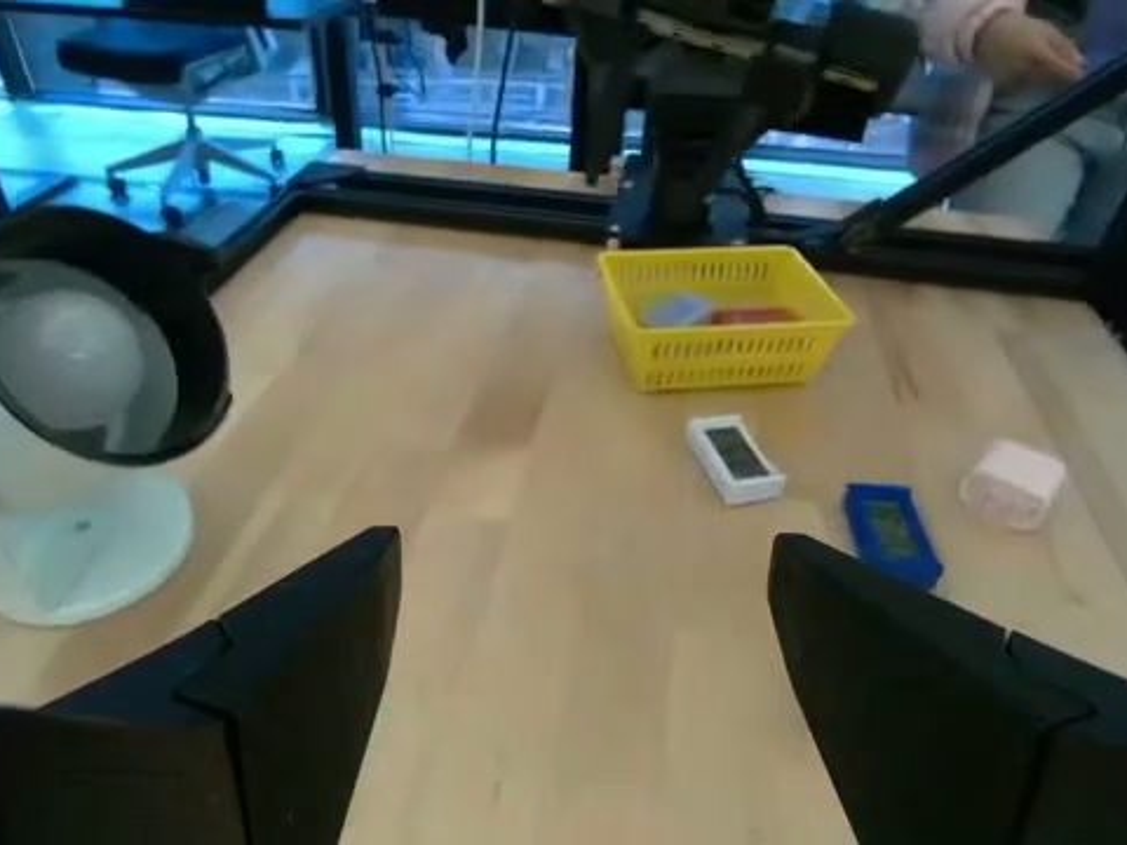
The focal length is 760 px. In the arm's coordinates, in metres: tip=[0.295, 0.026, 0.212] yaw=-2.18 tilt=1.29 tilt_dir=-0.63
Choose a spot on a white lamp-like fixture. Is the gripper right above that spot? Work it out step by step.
White lamp-like fixture: pixel (48, 386)
Where the gripper would land: below the image
Gap right in the image ≈ -0.186 m
Gap up in the image ≈ 0.171 m
Image right, in the arm's axes = (cos(yaw), sin(yaw)) = (cos(-2.18), sin(-2.18)) = (-0.572, -0.820)
Image up, in the arm's axes = (-sin(yaw), cos(yaw)) = (0.820, -0.572)
Move = gap right × image right + gap up × image up = -0.186 × (-0.572, -0.820) + 0.171 × (0.820, -0.572) = (0.247, 0.055) m
New position = tip + move = (0.295, 0.026) + (0.247, 0.055) = (0.542, 0.081) m
Distance to move = √(0.247² + 0.055²) = 0.253 m
Lined up (within 0.02 m)? 0.253 ≥ 0.02, so no
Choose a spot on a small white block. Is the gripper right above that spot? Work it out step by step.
Small white block: pixel (1008, 491)
Where the gripper would land: below the image
Gap right in the image ≈ 0.276 m
Gap up in the image ≈ 0.242 m
Image right, in the arm's axes = (cos(yaw), sin(yaw)) = (cos(-2.18), sin(-2.18)) = (-0.572, -0.820)
Image up, in the arm's axes = (-sin(yaw), cos(yaw)) = (0.820, -0.572)
Move = gap right × image right + gap up × image up = 0.276 × (-0.572, -0.820) + 0.242 × (0.820, -0.572) = (0.041, -0.365) m
New position = tip + move = (0.295, 0.026) + (0.041, -0.365) = (0.336, -0.339) m
Distance to move = √(0.041² + (-0.365)²) = 0.367 m
Lined up (within 0.02 m)? 0.367 ≥ 0.02, so no
